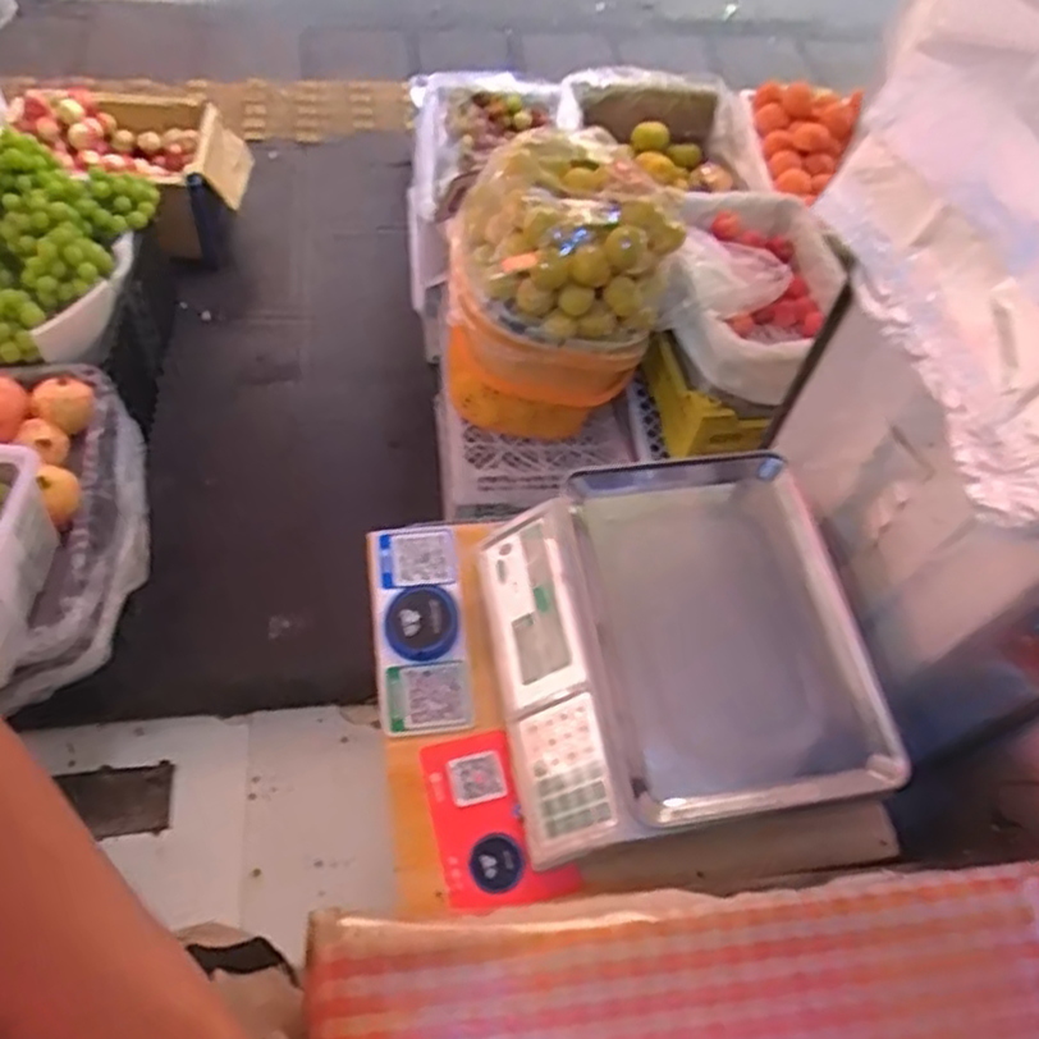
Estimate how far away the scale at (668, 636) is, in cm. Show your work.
Opposite edges: (502, 712), (861, 633)
Real size: about 33.8 cm
Size in pixels = sqrt((861 - 502)^2 + (712 - 633)^2) = 368 px
Focal length: about 870 px
Depth = focal length * real size / size in pixels = 870 * 33.8 / 368 = 79.9 cm
